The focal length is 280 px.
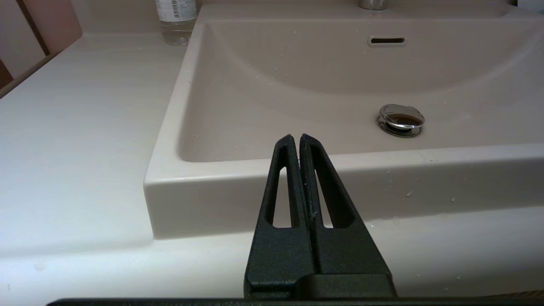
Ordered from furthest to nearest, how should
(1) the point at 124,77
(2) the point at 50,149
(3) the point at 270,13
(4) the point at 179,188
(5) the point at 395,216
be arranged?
(3) the point at 270,13 > (1) the point at 124,77 > (2) the point at 50,149 > (5) the point at 395,216 > (4) the point at 179,188

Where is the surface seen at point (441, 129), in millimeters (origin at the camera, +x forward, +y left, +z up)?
(419, -260, 41)

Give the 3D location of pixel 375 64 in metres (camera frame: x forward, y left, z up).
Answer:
(0.478, -0.180, 0.161)

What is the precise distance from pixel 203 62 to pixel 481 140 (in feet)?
1.273

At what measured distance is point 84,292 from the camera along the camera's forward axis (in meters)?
0.170

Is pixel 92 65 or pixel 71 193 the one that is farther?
pixel 92 65

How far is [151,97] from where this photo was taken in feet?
1.133

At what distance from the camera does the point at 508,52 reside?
48.0 centimetres

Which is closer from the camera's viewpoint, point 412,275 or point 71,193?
point 412,275

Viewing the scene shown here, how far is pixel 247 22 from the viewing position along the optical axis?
1.397 feet

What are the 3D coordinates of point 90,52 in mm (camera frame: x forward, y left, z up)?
(444, 295, 170)

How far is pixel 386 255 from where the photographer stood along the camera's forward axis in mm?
190

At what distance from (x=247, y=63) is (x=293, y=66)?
7.8 centimetres

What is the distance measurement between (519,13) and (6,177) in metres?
0.772

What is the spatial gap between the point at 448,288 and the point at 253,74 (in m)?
0.382

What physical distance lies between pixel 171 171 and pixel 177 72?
27.4cm

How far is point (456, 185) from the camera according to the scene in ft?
0.638

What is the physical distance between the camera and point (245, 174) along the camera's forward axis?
0.554 feet

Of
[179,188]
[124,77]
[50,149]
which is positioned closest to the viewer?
[179,188]

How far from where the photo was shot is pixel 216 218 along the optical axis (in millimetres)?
187

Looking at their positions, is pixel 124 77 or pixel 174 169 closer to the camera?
pixel 174 169

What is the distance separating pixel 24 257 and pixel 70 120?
17.3 centimetres

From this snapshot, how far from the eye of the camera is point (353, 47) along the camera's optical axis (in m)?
0.463
